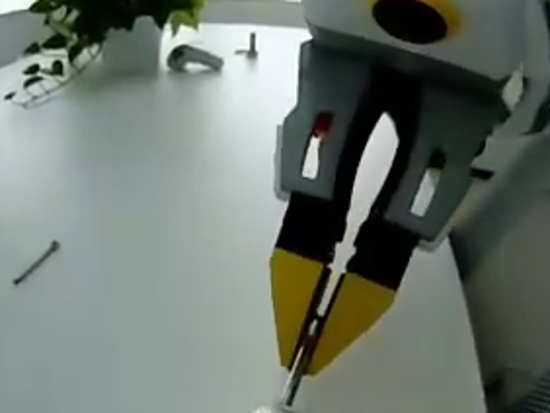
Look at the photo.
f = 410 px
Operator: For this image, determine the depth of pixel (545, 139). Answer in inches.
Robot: 10.9
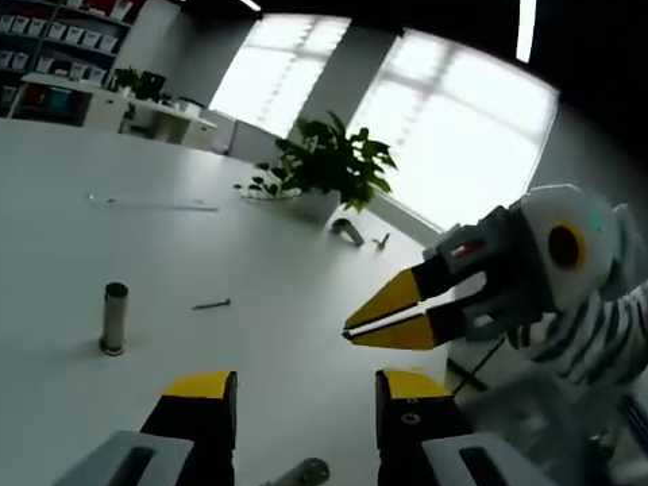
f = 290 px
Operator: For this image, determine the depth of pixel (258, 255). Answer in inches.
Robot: 20.2
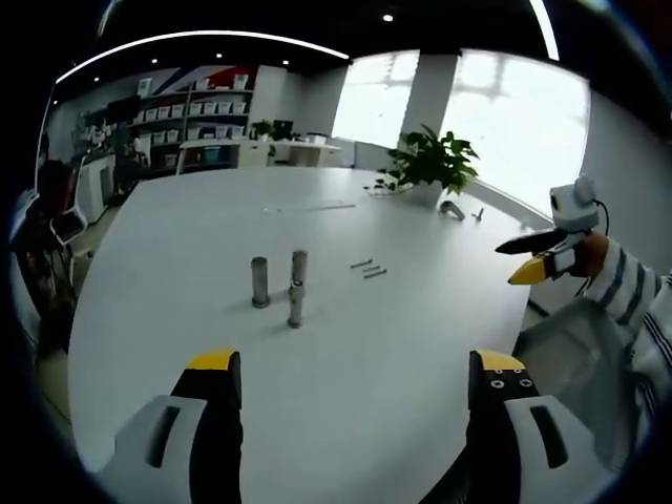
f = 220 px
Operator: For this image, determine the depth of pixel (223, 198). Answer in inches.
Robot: 21.9
